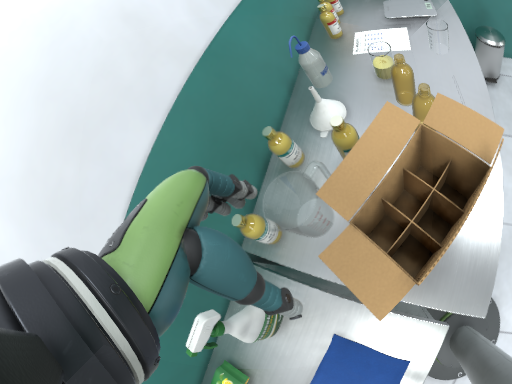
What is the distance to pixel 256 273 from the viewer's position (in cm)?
11.9

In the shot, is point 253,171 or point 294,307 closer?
point 294,307

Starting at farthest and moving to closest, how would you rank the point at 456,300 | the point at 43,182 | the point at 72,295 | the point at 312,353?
the point at 312,353 → the point at 456,300 → the point at 43,182 → the point at 72,295

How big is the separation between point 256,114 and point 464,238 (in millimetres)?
612

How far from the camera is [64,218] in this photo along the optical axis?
0.961ft

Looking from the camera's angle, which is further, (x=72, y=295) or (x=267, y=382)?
(x=267, y=382)

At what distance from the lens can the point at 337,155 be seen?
1.835ft

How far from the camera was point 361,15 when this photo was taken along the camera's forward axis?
67.6 cm

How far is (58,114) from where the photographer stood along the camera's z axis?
261 mm

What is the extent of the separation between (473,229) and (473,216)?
0.027 m

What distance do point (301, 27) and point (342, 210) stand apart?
2.732 ft

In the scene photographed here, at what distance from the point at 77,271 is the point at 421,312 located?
0.663 m

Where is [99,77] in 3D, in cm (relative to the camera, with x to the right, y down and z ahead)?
(-28.4, -20.8, 30.4)

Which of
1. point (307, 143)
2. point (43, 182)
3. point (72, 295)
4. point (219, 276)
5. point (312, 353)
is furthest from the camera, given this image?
point (307, 143)

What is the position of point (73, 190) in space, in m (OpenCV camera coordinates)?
(-0.318, -0.003, 0.303)

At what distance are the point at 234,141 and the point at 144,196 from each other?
27.2 cm

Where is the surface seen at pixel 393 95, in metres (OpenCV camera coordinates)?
(0.382, -0.268, 0.507)

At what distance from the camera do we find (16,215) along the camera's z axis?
0.722 feet

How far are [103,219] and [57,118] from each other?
0.203m

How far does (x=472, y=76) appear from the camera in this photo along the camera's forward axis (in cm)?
35.9

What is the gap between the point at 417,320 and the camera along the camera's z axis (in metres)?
0.334

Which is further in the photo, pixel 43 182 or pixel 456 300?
pixel 456 300

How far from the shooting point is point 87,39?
0.263 meters
